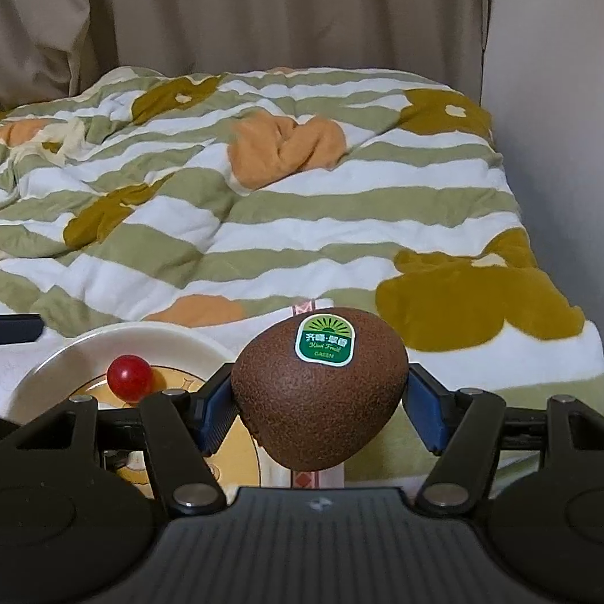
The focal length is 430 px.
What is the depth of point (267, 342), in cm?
12.5
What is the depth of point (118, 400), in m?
0.257
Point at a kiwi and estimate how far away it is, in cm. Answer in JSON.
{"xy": [319, 393], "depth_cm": 11.3}
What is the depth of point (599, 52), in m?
0.535
